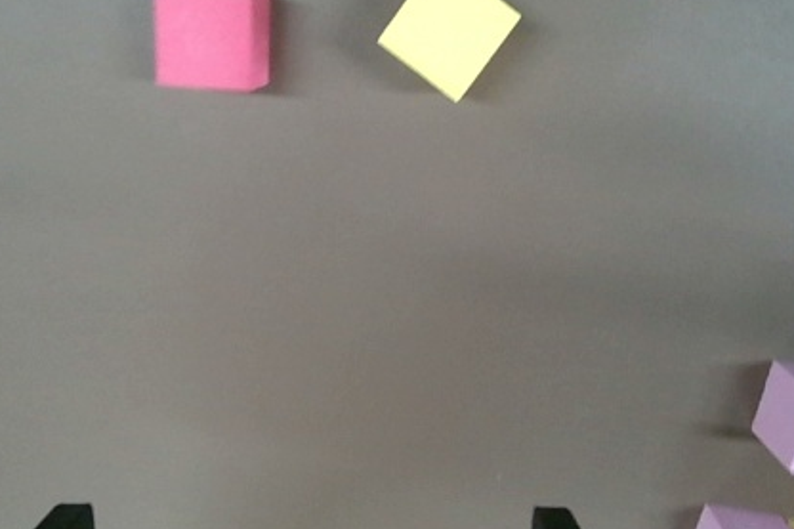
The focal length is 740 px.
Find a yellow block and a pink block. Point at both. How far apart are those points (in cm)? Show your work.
Yellow block: at (453, 21), depth ≈ 43.3 cm
Pink block: at (210, 27), depth ≈ 44.7 cm
Gap across the image ≈ 14.5 cm
Depth gap = 44.7 - 43.3 = 1.4 cm
Distance = sqrt(gap across the image^2 + depth gap^2) = sqrt(14.5^2 + 1.4^2) = 14.6 cm
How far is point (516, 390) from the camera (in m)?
0.57
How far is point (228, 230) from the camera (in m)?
0.55
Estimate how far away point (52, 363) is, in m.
0.59
